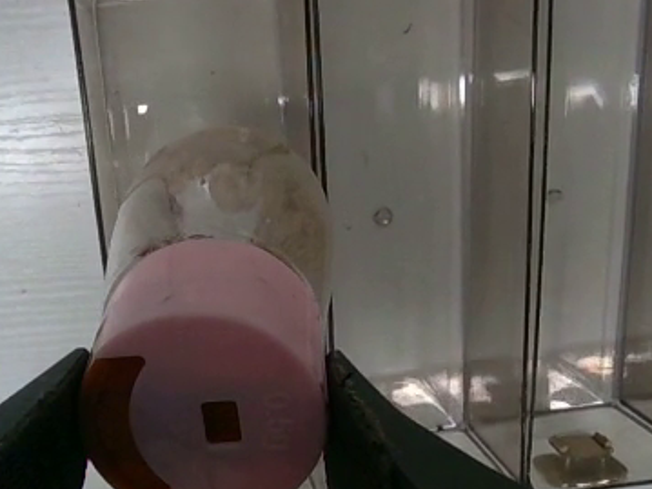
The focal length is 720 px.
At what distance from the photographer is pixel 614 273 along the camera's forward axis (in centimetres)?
35.9

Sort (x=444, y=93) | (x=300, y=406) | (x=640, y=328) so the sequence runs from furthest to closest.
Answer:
(x=640, y=328) → (x=444, y=93) → (x=300, y=406)

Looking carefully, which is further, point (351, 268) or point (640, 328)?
point (640, 328)

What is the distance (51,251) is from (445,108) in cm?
18.2

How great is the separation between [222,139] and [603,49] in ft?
0.68

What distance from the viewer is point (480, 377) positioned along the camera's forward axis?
355 millimetres

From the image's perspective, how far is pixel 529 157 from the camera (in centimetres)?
33.6

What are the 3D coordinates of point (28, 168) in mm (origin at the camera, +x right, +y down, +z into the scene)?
(-124, -32, 285)

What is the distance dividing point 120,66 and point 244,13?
5.5 cm

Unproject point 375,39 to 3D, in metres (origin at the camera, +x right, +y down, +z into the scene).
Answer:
(0.020, -0.086, 0.309)

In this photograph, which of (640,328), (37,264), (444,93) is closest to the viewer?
(37,264)

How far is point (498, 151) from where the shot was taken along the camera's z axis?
0.33 m

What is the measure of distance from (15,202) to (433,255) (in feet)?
0.61

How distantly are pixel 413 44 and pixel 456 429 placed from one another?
18.3 centimetres

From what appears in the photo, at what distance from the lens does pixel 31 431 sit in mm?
97

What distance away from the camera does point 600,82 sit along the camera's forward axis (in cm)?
33.7

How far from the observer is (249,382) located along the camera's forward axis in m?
0.12

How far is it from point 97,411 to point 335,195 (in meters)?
0.22

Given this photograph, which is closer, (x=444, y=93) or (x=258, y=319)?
(x=258, y=319)

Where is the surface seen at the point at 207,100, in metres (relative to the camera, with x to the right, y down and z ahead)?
(-0.050, -0.060, 0.297)

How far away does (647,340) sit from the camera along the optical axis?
1.219 feet

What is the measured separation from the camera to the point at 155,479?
12.4 centimetres

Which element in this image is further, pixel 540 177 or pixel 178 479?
pixel 540 177
